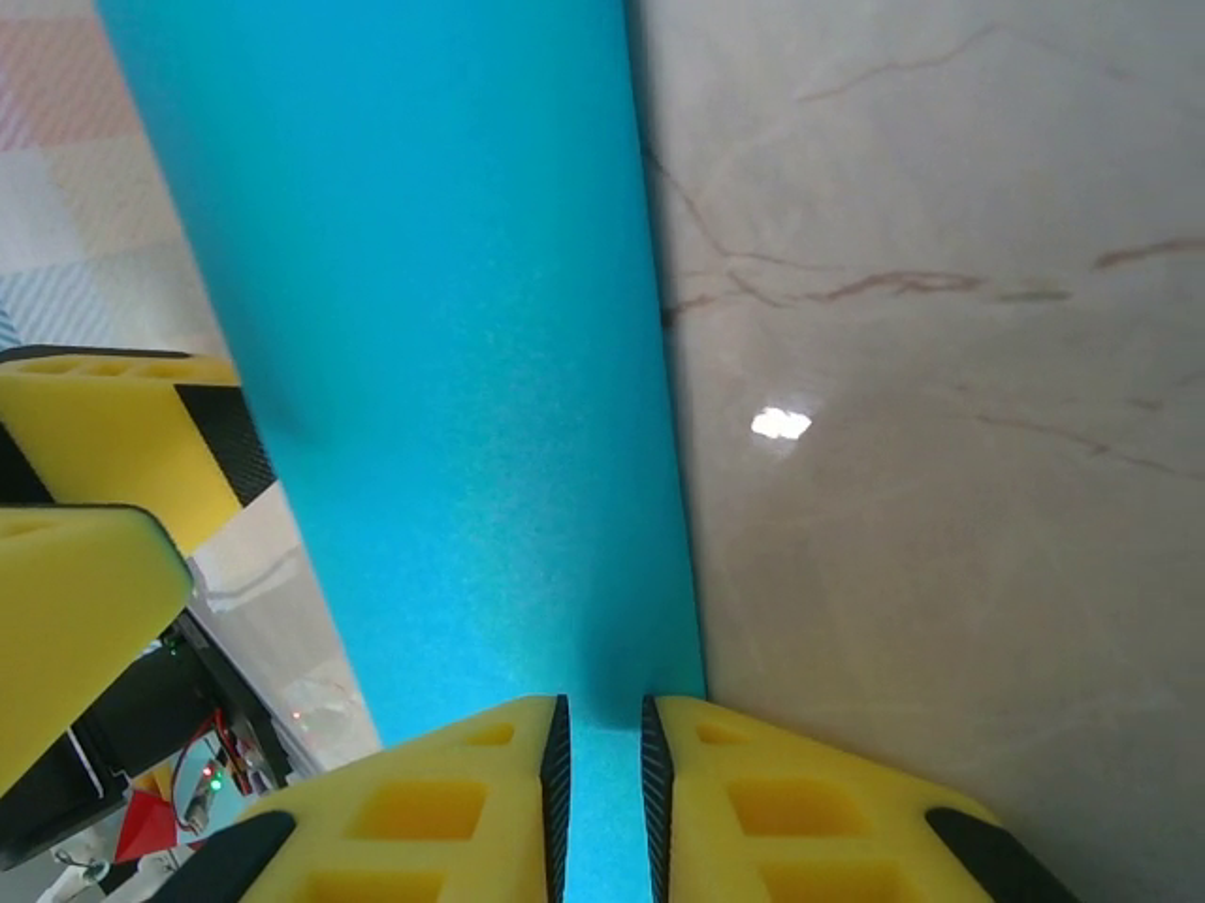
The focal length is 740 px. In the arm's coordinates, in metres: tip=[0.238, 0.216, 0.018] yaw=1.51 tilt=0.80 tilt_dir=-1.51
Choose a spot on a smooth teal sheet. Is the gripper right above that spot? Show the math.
Smooth teal sheet: at (407, 187)
Where the gripper would land: (621, 719)
Error right in the picture ≈ -0.027 m
Error up in the picture ≈ 0.062 m
Picture right, in the arm's axes = (cos(yaw), sin(yaw)) = (cos(1.51), sin(1.51)) = (0.061, 0.998)
Picture up, in the arm's axes = (-sin(yaw), cos(yaw)) = (-0.998, 0.061)
Move = error right × picture right + error up × picture up = -0.027 × (0.061, 0.998) + 0.062 × (-0.998, 0.061) = (-0.064, -0.023) m
Goal = tip + move = (0.238, 0.216) + (-0.064, -0.023) = (0.174, 0.193) m
Length of the move = √((-0.064)² + (-0.023)²) = 0.068 m
Lined up (within 0.02 m)? 0.068 ≥ 0.02, so no
